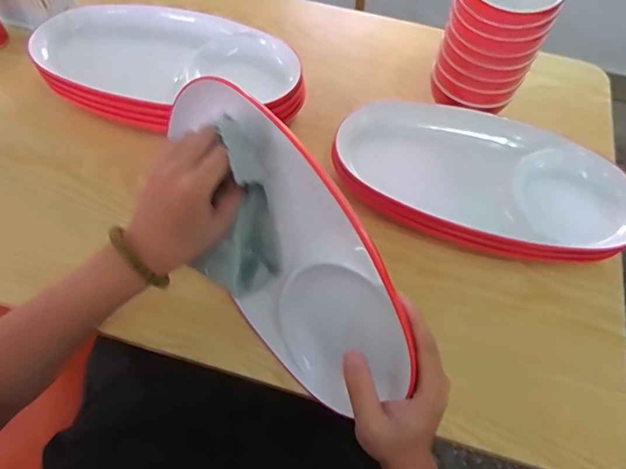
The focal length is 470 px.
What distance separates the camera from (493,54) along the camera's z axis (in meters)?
0.521

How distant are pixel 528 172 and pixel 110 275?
45.9cm

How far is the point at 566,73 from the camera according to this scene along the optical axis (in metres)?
0.684

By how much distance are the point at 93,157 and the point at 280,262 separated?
30.4cm

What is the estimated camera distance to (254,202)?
17.77 inches

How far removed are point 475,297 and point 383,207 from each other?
0.139 m

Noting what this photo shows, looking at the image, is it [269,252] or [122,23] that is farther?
[122,23]

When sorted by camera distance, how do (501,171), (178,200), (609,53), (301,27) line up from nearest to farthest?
1. (178,200)
2. (501,171)
3. (301,27)
4. (609,53)

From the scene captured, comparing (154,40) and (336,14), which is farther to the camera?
(336,14)

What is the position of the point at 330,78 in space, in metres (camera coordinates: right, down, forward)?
(0.026, -0.226, 0.673)

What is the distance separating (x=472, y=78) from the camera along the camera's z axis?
547mm

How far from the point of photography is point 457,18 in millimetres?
518

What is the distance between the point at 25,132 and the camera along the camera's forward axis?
23.69 inches

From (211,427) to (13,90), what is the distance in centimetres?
51.1

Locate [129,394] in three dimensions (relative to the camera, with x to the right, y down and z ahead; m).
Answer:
(-0.216, 0.188, 0.548)

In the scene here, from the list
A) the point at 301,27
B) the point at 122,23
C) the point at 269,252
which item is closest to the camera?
the point at 269,252

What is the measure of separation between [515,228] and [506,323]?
0.375 feet

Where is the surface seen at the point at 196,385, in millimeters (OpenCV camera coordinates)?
(-139, 181, 557)

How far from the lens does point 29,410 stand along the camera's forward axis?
0.648m

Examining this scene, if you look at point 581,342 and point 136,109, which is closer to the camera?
point 581,342

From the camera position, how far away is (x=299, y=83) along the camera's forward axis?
565 millimetres

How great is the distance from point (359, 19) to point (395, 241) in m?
0.405

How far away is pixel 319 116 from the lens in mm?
630
